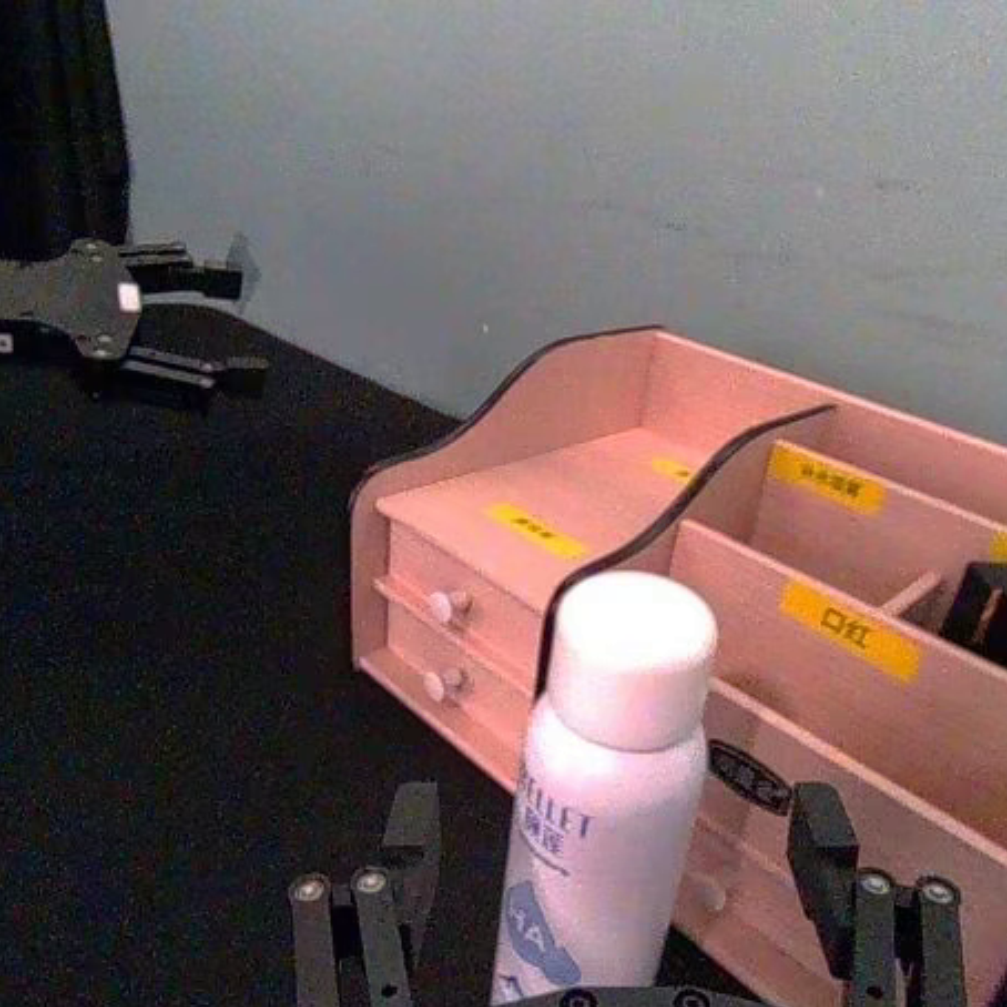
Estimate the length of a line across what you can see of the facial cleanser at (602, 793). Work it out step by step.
Physical span ≈ 4.0 cm
Opposite edges: (519, 780), (697, 808)
Span in the image = √((697 − 519)² + (808 − 780)²) = 180 px
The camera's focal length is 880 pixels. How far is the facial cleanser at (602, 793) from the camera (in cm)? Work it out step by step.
Distance from the camera = focal length × physical span ÷ span in the image = 880 × 4.0 ÷ 180 = 19.6 cm
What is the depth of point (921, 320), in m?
0.441
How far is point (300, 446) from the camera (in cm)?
60.2
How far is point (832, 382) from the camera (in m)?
0.482
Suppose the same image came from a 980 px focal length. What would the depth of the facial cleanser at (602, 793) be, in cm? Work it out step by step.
Distance from the camera = focal length × physical span ÷ span in the image = 980 × 4.0 ÷ 180 = 21.8 cm
